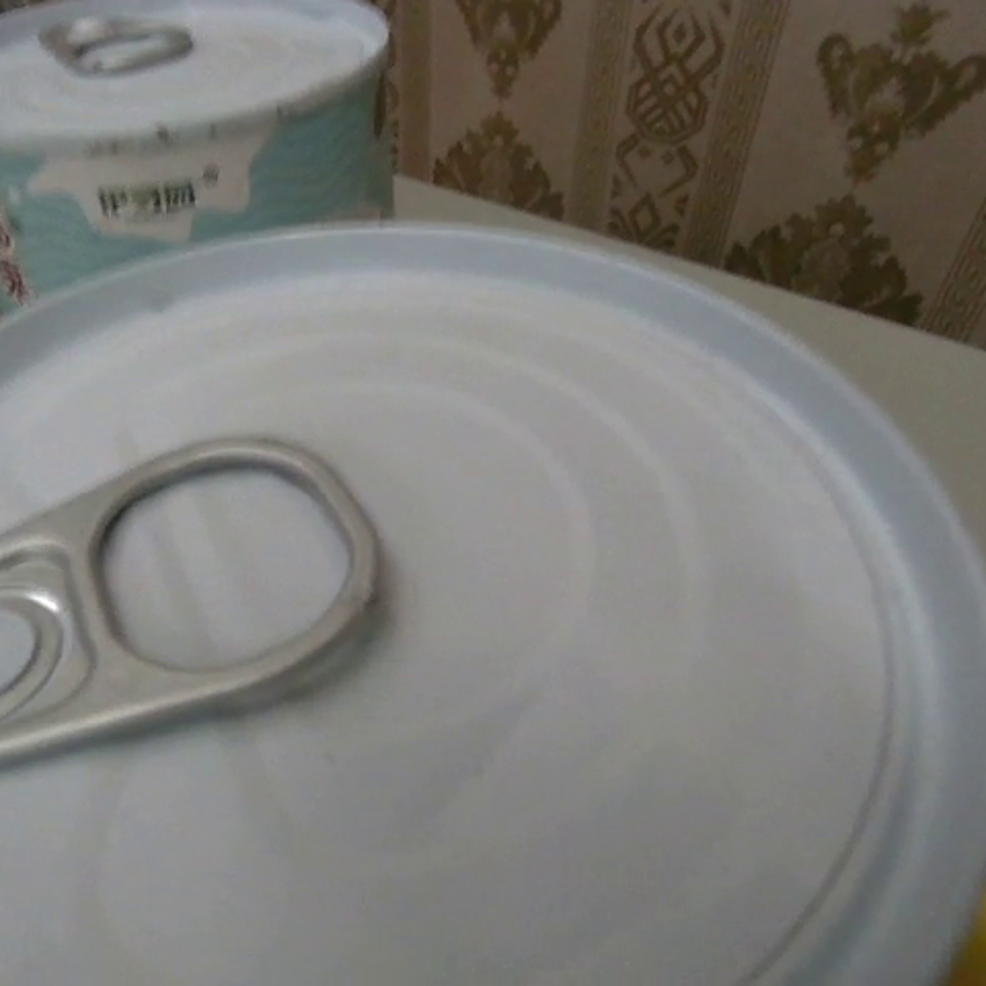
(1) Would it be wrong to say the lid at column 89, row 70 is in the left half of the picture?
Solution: No
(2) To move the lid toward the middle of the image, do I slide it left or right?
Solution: Right
